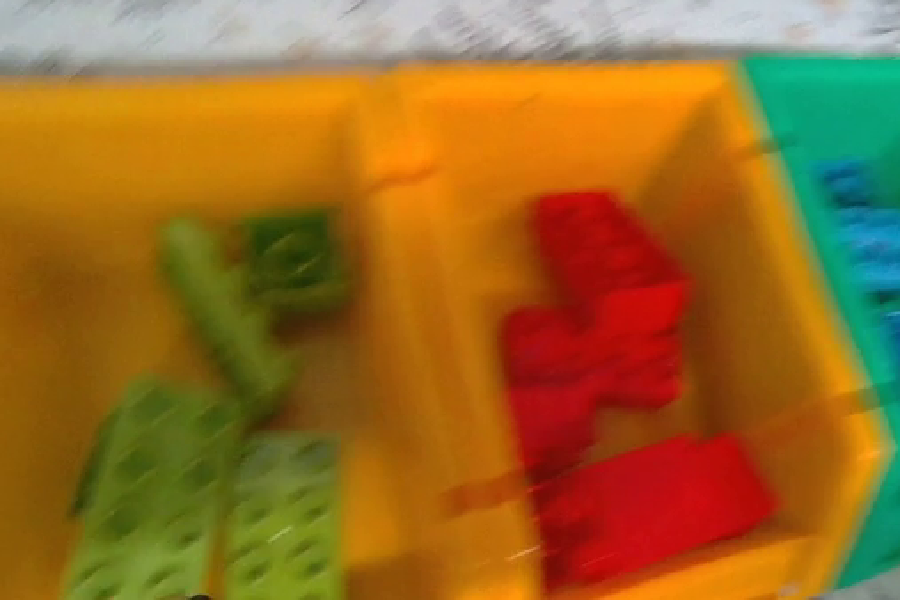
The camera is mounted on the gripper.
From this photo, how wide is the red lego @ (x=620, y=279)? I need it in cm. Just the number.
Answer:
3.7
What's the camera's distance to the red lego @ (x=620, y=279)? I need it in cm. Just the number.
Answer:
23.7
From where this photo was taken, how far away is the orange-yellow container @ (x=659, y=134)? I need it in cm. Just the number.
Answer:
24.6
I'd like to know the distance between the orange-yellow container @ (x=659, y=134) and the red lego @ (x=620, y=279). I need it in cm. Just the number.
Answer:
5.6
